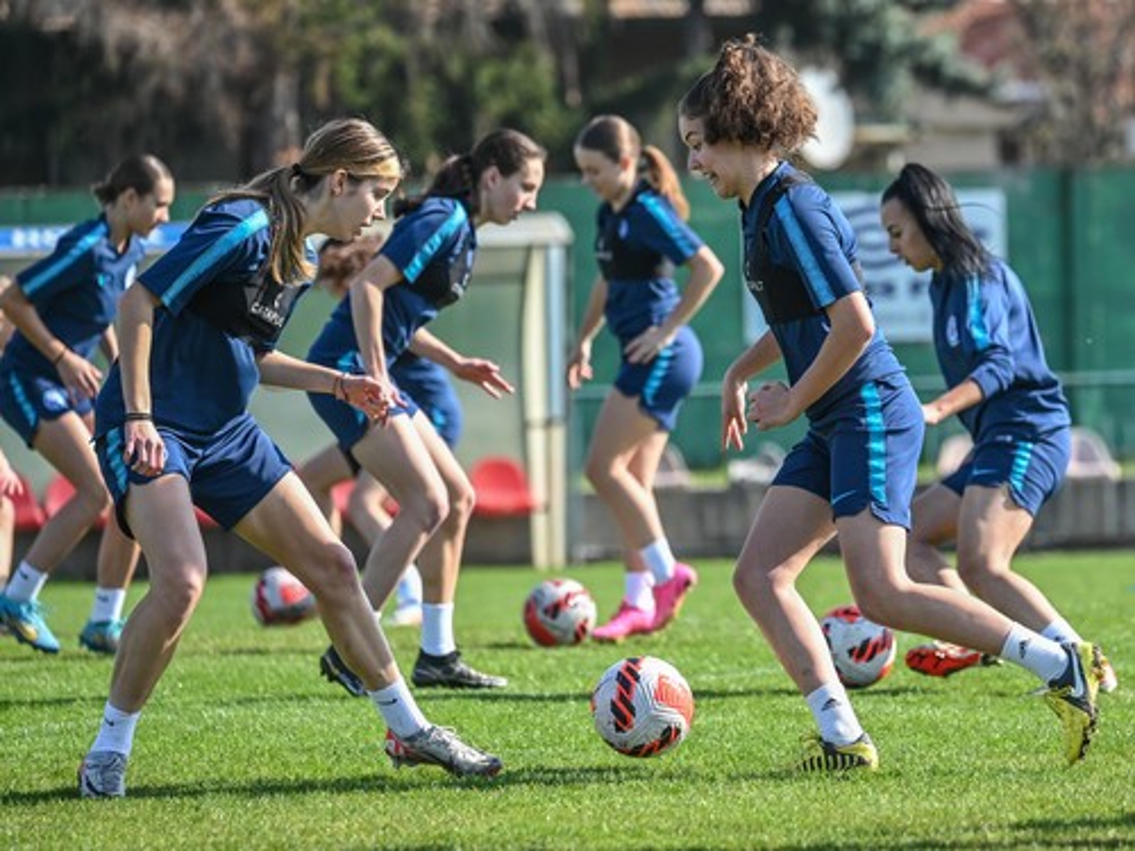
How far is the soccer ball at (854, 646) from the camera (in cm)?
1715.6
